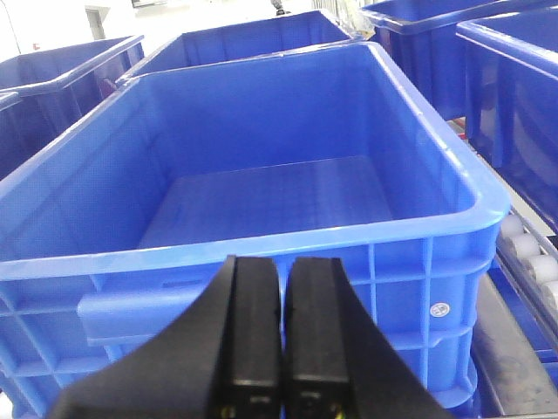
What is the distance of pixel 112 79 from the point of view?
2.757ft

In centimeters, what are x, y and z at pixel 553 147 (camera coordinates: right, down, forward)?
(27.0, -4.0, 41.2)

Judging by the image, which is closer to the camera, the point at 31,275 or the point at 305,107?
the point at 31,275

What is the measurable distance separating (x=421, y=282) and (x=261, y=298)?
147mm

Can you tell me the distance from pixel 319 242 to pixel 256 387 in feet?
0.436

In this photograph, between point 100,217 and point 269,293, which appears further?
point 100,217

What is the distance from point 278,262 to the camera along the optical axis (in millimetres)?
214

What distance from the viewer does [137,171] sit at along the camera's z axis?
0.529 m

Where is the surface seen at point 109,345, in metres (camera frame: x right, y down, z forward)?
(-0.086, 0.084, 0.235)

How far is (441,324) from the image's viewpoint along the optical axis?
24.0 cm

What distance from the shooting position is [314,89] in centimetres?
58.2

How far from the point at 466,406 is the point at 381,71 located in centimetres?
32.0

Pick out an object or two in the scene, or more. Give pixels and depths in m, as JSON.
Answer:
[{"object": "blue crate", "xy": [270, 243], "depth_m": 0.212}]

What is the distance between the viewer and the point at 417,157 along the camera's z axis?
33.2 centimetres

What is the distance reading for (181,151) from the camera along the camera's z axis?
0.628 meters

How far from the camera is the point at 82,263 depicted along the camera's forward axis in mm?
222

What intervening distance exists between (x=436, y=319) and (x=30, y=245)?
28.6cm

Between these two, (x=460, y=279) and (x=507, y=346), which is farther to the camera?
(x=507, y=346)
